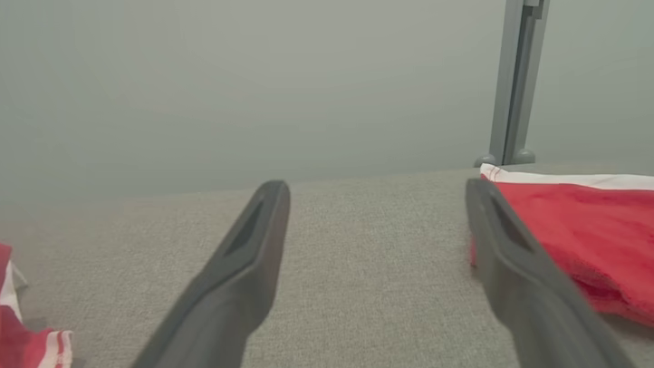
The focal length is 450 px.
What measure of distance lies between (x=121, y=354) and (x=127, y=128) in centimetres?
47.1

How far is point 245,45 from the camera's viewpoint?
624 millimetres

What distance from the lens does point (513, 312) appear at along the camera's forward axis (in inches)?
3.03

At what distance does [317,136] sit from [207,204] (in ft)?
1.000

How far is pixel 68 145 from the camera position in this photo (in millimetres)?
674

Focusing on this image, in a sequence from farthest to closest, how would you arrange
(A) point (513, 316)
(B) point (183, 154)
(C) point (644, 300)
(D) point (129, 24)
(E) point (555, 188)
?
1. (B) point (183, 154)
2. (D) point (129, 24)
3. (E) point (555, 188)
4. (C) point (644, 300)
5. (A) point (513, 316)

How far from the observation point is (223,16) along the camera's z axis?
60.4cm

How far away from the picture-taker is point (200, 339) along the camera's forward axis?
0.237 feet

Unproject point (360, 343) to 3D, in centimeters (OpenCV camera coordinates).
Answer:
(1.9, 8.7, 25.6)

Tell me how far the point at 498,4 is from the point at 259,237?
2.146ft

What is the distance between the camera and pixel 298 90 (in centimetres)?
66.1

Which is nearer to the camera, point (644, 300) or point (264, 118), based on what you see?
point (644, 300)

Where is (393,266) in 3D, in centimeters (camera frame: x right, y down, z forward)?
(4.6, 5.6, 31.0)

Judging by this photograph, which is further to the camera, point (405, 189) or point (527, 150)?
point (527, 150)

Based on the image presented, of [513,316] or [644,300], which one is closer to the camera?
[513,316]

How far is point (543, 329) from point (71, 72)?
2.271 ft

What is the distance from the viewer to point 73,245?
0.376 meters

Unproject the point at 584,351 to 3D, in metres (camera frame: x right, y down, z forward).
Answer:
(0.036, 0.024, 0.061)

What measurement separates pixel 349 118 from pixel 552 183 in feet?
1.235

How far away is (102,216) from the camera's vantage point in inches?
16.51

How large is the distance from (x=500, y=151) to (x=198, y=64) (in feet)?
1.654

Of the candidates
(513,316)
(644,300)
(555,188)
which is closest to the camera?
(513,316)

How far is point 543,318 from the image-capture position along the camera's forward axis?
6.8 centimetres
